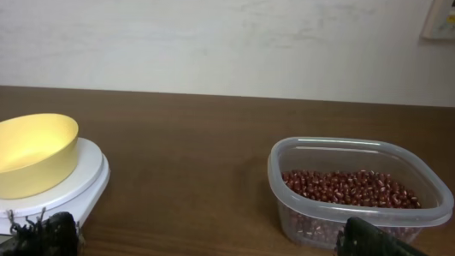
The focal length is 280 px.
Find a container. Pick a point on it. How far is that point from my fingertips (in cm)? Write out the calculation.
Where the fingertips would meet: at (210, 229), depth ≈ 9.5 cm
Container: at (313, 220), depth ≈ 25.4 cm
Ahead = object depth − fingertip depth = 25.4 − 9.5 = 15.9 cm
Right of the fingertips ≈ 9.4 cm
Down from the fingertips ≈ 5.1 cm
Total distance = √(ahead² + right² + down²) = √(15.9² + 9.4² + 5.1²) = 19.2 cm
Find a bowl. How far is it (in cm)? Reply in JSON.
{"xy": [14, 157], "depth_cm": 34.1}
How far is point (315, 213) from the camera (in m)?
0.238
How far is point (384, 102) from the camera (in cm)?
59.8
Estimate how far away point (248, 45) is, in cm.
57.3
